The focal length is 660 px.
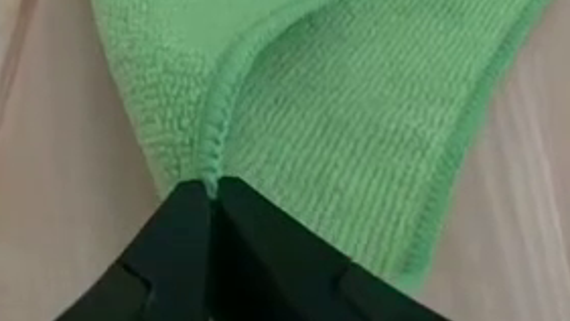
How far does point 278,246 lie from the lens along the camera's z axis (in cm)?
8.3

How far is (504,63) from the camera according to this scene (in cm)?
19.7

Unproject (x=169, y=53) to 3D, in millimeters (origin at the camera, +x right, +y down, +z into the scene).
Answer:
(-26, -24, 146)

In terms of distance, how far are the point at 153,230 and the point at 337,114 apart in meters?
0.095

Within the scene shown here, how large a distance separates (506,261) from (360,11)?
73mm

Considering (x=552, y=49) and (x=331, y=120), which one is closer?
(x=331, y=120)

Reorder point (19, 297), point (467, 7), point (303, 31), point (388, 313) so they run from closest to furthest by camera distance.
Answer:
point (388, 313) → point (19, 297) → point (303, 31) → point (467, 7)

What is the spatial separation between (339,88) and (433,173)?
3.1 cm

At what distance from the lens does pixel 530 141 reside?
191 mm

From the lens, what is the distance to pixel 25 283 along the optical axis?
0.138 metres

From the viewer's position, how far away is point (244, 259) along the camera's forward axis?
0.085 meters

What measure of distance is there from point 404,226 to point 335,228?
0.056ft

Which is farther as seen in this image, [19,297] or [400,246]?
[400,246]

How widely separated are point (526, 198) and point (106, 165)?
10.6 centimetres

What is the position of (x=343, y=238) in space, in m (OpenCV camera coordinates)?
(0.012, 0.017, 0.158)

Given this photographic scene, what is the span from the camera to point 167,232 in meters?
0.084

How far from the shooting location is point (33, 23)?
164 mm

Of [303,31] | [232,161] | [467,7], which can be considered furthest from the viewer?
[467,7]

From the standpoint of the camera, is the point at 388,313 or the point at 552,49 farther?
the point at 552,49

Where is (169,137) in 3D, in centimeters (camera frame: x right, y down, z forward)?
(-2.4, -0.5, 13.6)

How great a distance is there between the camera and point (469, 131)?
18.4 centimetres

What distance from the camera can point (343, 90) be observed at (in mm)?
176

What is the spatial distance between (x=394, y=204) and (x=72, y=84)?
0.274ft
